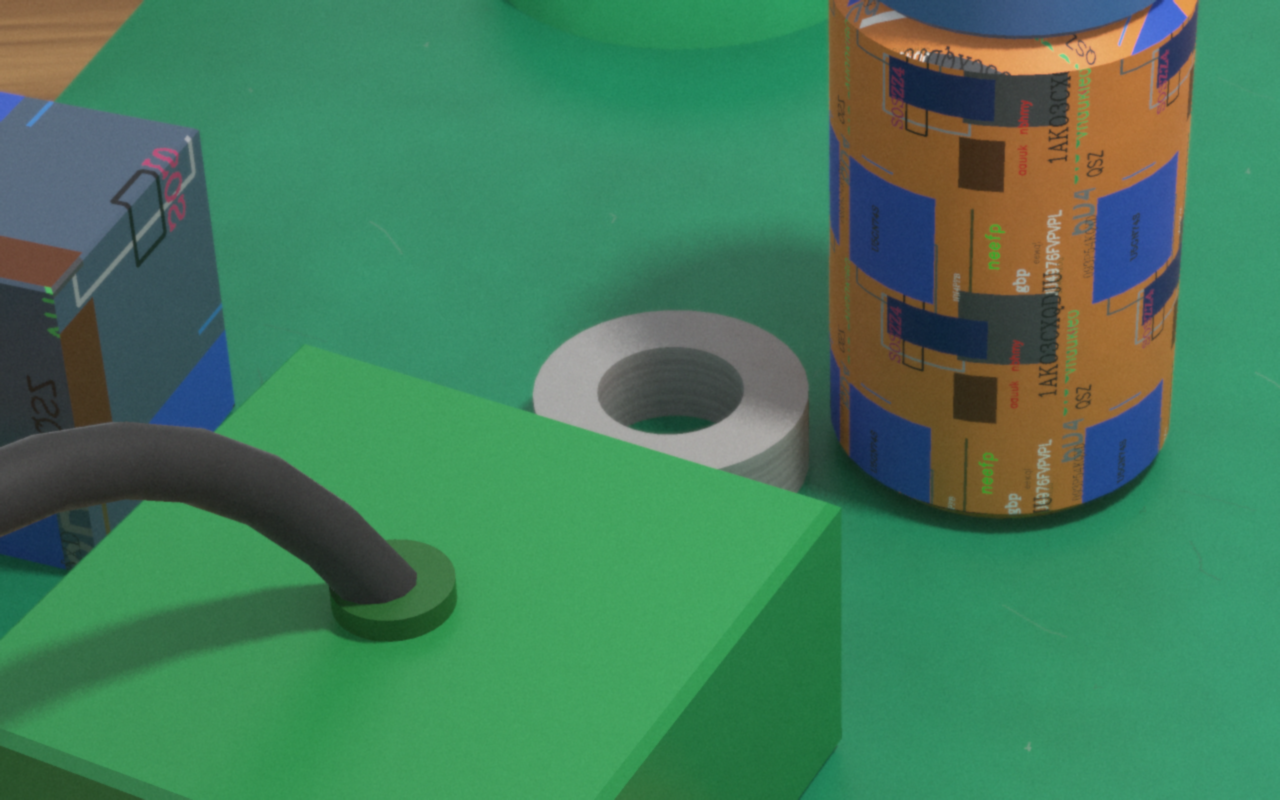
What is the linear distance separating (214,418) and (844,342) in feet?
0.475

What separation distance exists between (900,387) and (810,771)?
0.093 meters

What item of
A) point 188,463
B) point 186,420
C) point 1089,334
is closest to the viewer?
point 188,463

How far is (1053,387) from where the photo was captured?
28.58 inches

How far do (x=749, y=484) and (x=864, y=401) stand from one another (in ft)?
0.290

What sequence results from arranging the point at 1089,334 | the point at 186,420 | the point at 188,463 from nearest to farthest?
the point at 188,463 < the point at 1089,334 < the point at 186,420

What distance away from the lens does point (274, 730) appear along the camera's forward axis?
61.4 centimetres

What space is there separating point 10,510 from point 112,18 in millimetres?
403

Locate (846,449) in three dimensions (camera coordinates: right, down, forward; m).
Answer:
(0.045, 0.011, 0.764)

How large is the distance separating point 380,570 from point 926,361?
149mm

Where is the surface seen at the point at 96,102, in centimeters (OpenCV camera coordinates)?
(-14.0, -7.7, 90.2)

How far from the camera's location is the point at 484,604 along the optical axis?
2.097 ft

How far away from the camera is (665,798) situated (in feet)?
2.036

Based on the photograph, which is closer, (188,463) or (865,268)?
(188,463)

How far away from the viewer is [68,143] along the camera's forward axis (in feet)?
2.448

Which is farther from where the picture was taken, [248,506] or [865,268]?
[865,268]

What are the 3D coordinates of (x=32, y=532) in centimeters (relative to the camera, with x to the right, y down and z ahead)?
(-12.9, 2.8, 74.7)

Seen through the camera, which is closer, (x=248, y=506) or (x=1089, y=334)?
(x=248, y=506)

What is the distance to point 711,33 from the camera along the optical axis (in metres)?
0.910

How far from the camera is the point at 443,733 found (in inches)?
24.08

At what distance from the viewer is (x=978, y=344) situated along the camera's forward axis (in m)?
0.719

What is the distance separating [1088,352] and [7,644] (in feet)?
0.759

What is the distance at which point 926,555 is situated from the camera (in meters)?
0.744
